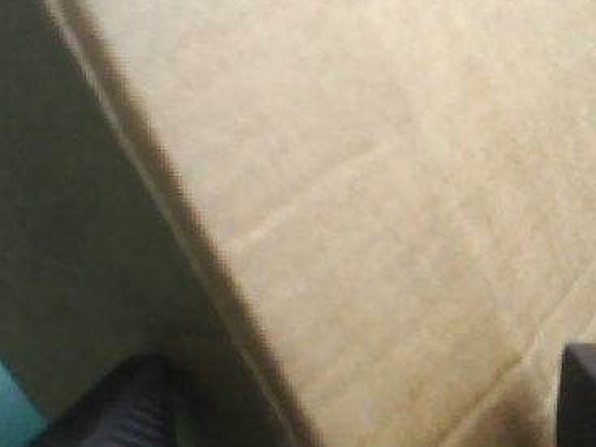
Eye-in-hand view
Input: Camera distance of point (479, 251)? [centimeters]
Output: 13.3
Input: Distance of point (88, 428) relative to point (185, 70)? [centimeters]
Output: 4.4
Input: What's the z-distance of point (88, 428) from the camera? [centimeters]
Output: 9.7
